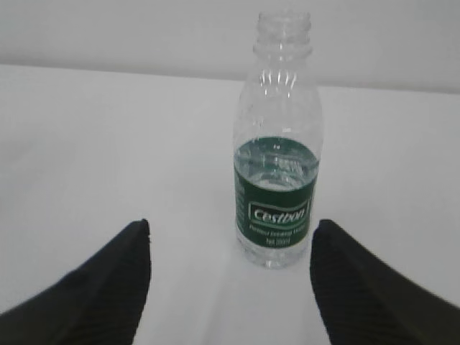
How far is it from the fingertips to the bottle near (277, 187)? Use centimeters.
About 10.4 cm straight-line.
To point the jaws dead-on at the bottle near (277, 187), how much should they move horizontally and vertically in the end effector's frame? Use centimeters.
It's 3.2 cm to the right and 3.4 cm down in the gripper's frame.
